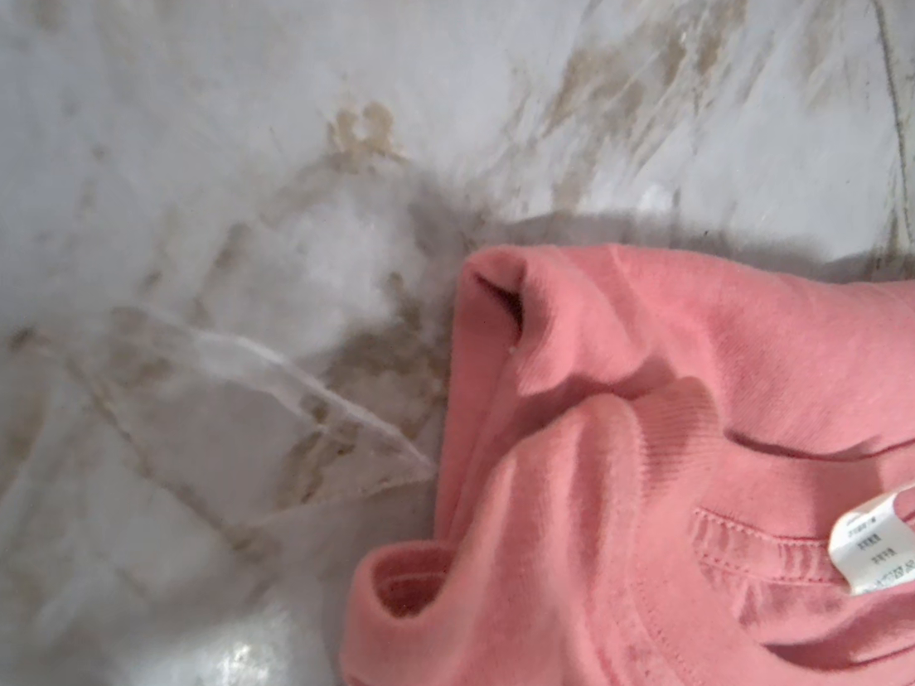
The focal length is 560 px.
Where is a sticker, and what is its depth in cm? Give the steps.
Pixel: (883, 554)
Edges: (875, 498), (907, 582)
Size in the image = sqrt((907 - 875)^2 + (582 - 498)^2) = 90 px
True size ≈ 2.6 cm
Distance = focal length * true size / size in the image = 560 * 2.6 / 90 = 16.2 cm
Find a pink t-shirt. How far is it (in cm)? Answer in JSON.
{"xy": [679, 575], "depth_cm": 12.4}
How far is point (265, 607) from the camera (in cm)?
10.4
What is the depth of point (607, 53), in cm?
11.0
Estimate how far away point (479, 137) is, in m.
0.102
